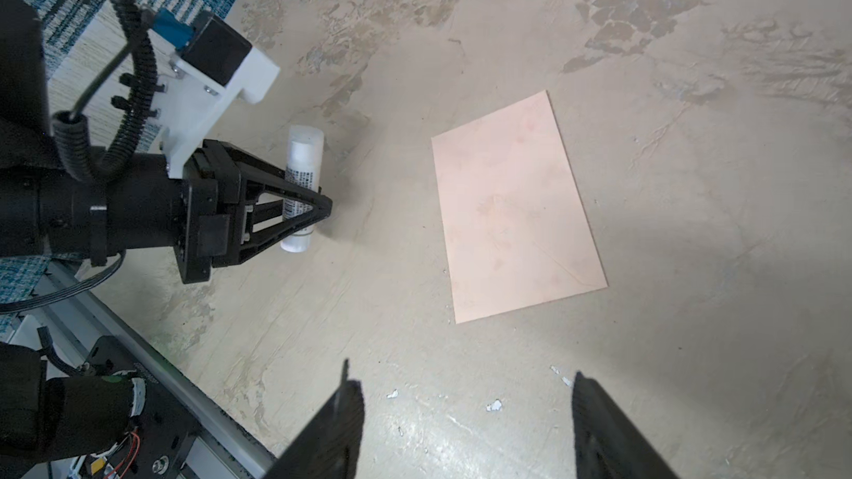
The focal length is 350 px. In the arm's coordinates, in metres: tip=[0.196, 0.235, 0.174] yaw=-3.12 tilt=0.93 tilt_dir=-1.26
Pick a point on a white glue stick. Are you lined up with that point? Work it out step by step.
White glue stick: pixel (305, 146)
Going straight down, the gripper lands at: (552, 382)
Gap right in the picture: about -0.162 m
Gap up in the picture: about 0.158 m
Picture right, in the arm's axes = (cos(yaw), sin(yaw)) = (cos(-3.12), sin(-3.12)) = (-1.000, -0.022)
Picture up, in the arm's axes = (-sin(yaw), cos(yaw)) = (0.022, -1.000)
Move = gap right * picture right + gap up * picture up = -0.162 * (-1.000, -0.022) + 0.158 * (0.022, -1.000) = (0.165, -0.154) m
Goal = tip + move = (0.196, 0.235) + (0.165, -0.154) = (0.361, 0.081) m
Distance to move = sqrt(0.165^2 + (-0.154)^2) = 0.226 m
Lined up (within 0.02 m)? 0.226 >= 0.02, so no
